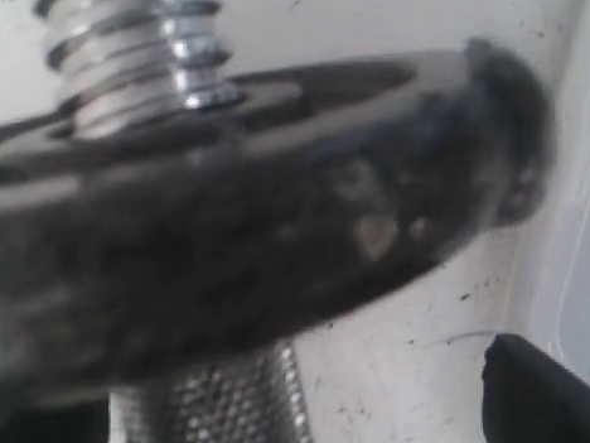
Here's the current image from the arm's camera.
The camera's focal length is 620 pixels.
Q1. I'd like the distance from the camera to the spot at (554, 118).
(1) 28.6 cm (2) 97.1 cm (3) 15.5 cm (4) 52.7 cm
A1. 3

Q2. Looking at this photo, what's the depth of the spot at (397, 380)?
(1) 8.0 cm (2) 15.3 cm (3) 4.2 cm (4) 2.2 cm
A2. 2

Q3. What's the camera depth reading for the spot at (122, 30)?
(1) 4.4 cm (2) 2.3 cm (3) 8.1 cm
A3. 3

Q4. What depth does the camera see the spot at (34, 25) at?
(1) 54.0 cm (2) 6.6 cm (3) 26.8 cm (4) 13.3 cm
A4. 4

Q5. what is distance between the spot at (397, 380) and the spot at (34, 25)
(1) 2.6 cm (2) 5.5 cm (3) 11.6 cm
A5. 3

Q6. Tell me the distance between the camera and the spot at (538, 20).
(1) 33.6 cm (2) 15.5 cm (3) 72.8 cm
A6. 2

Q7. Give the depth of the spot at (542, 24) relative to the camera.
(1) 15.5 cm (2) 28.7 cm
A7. 1

